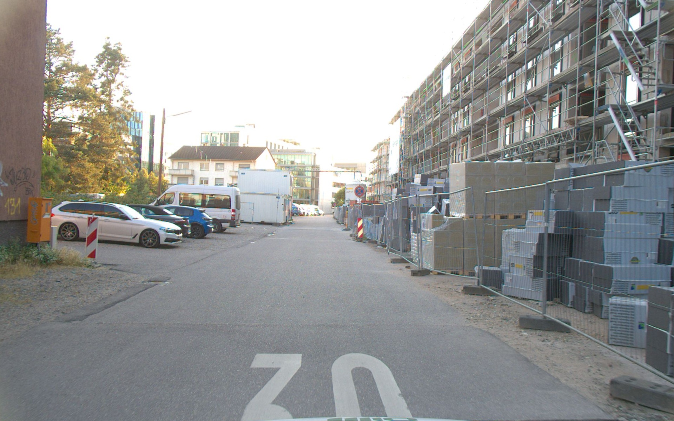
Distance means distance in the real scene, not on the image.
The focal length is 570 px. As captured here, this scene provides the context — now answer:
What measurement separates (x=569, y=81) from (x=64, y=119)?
47.3 meters

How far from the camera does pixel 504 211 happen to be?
14.9 meters

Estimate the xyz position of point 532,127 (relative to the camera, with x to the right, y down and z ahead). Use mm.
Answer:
(9174, -3695, 27465)

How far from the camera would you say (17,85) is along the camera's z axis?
40.1 ft

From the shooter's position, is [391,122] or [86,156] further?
[391,122]

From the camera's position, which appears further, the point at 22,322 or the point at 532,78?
the point at 532,78

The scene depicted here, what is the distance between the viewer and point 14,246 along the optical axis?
482 inches

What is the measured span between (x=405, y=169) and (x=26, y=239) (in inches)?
1875

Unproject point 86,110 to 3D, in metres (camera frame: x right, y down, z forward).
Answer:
(-26.60, -9.59, 58.83)

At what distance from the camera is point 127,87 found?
66.1 m

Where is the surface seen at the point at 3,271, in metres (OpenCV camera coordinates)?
(-6.54, 1.18, 10.93)

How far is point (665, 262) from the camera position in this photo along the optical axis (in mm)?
4914

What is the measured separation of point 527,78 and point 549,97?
6.40m

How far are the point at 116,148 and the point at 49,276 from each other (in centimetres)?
4908

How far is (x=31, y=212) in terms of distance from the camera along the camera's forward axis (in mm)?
12671

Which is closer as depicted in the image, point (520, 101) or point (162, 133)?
point (520, 101)

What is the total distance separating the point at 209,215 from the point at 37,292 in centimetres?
1816

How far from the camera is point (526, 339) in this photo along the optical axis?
6989mm

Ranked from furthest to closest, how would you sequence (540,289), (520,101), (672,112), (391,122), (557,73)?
1. (391,122)
2. (520,101)
3. (557,73)
4. (672,112)
5. (540,289)

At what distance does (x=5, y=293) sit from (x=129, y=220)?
11.8 meters

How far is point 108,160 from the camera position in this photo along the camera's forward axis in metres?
55.8

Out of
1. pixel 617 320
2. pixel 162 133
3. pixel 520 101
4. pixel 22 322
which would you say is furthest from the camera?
pixel 162 133

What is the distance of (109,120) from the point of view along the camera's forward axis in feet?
193
